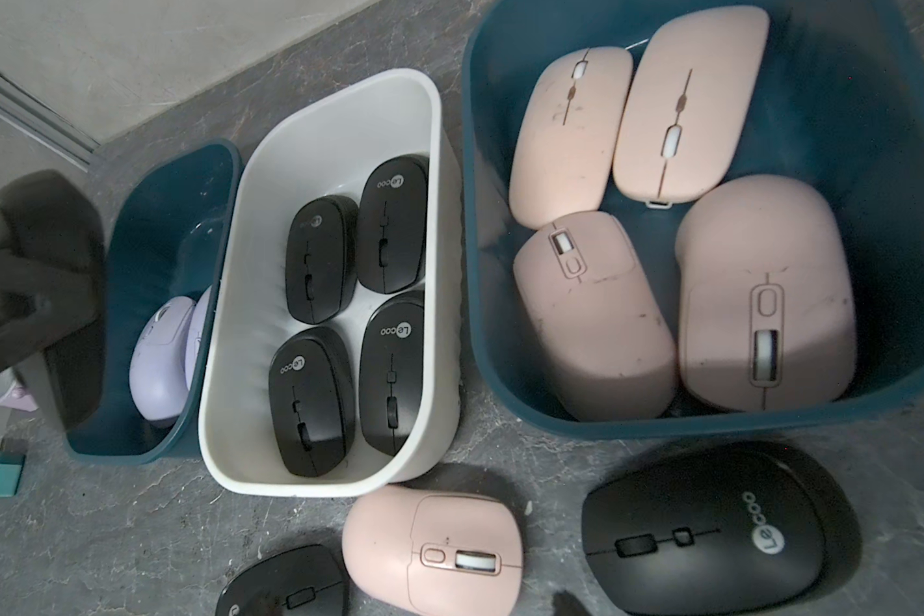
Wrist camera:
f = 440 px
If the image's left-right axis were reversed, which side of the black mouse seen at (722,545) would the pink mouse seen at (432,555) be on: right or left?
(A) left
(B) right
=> B
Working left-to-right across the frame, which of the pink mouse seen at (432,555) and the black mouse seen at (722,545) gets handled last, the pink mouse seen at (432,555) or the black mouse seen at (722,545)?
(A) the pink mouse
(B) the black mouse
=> B
